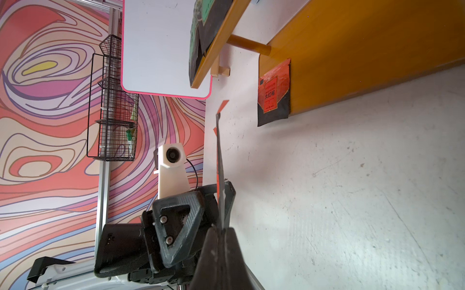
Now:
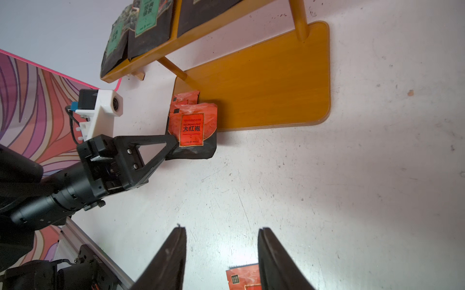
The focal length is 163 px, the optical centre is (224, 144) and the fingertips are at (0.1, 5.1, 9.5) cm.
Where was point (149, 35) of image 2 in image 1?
[214, 11]
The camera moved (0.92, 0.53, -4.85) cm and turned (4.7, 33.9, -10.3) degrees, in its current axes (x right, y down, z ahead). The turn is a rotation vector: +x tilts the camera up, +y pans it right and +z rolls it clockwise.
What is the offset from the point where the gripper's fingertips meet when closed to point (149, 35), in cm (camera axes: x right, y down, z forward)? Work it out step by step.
In image 1: (214, 11)
Lens distortion: small
With the camera's turn undone = (214, 11) rotated by (-4.7, -33.9, 10.3) degrees = (135, 1)
Disparity in y = 1 − 35 = -34 px
Pixels from centre = 1 − 144 = -143 px
Depth = (focal length × move down − pixels from centre × move ahead) / disparity = (163 × 0.53 − (-143) × (-4.85)) / (-34) = (86.39 − 693.55) / (-34) = -607.16 / (-34) = 17.9 cm
Right of the camera ≈ -8.2 cm
Down from the camera ≈ -11.3 cm
From the fingertips = (right, down, depth) − fingertips = (-8.2, -11.3, 17.9) − (0.1, 5.1, 9.5) = (-8.3, -16.4, 8.4) cm
Between the fingers? no
